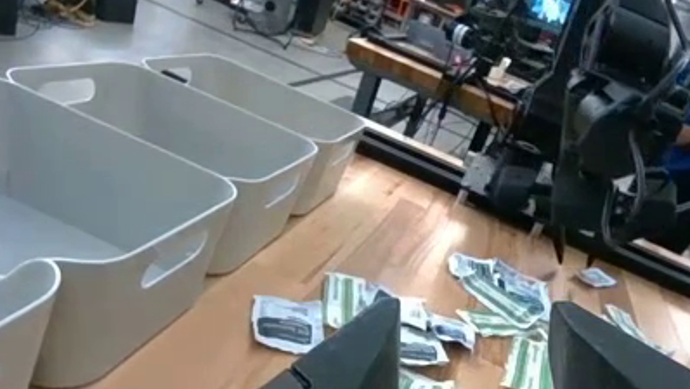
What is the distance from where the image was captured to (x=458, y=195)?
28.75 inches

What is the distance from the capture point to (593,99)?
48.7cm

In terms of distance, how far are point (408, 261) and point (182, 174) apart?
23.5cm

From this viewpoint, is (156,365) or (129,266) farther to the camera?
(156,365)

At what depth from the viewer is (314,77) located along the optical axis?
3.341 m

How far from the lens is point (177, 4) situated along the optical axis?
411.3cm

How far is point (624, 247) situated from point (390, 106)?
4.612 feet

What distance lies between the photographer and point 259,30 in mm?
3950

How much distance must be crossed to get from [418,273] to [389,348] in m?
0.437

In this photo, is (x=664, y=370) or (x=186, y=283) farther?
(x=186, y=283)

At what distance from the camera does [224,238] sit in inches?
15.56

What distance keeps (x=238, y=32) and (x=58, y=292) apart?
385.1 centimetres

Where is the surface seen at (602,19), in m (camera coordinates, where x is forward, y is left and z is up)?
(0.520, -0.246, 0.167)

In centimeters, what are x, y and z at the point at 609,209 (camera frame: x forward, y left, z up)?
(51.4, -25.6, -1.3)

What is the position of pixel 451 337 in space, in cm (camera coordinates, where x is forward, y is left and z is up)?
(42.4, -8.3, -11.1)

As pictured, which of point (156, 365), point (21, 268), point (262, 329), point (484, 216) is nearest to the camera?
point (21, 268)

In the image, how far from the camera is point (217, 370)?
332 mm

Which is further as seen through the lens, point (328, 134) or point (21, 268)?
point (328, 134)

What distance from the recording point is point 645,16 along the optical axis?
0.510 metres

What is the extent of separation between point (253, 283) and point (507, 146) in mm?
411

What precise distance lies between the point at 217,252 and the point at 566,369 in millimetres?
335

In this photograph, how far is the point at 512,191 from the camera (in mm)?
647

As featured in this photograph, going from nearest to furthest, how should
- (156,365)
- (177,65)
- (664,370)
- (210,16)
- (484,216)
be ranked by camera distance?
(664,370)
(156,365)
(177,65)
(484,216)
(210,16)
